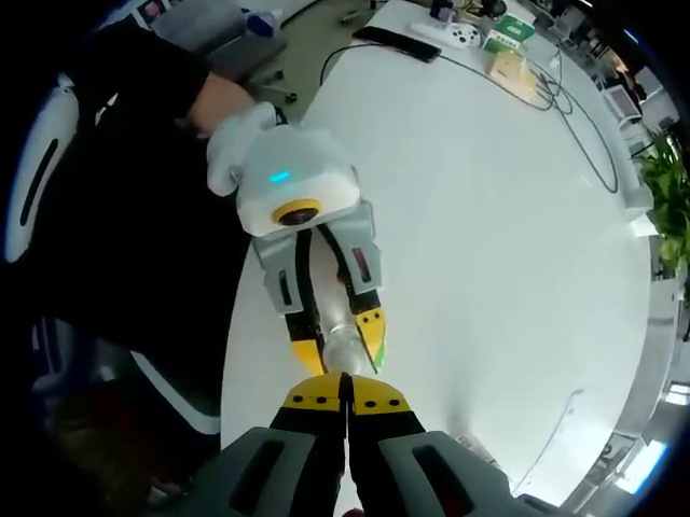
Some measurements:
Query: Would you say the surface at 339,159 or the surface at 345,248 is farther from the camera?
Result: surface at 345,248
Query: closer to camera: the surface at 504,346 or the surface at 352,210?
Result: surface at 352,210
Query: The surface at 454,237 — depth (mm)? Digits only.
Result: 238
Query: What's the camera depth reading for the surface at 272,375 (mm)? Digits only.
Result: 213
Query: Work out how far the surface at 453,194 is from the camera's viewpoint. Answer in mm. Digits only.
Result: 243
Query: Using depth, how far is the surface at 272,375 from the surface at 345,248 (mm)? Digits only.
Result: 162
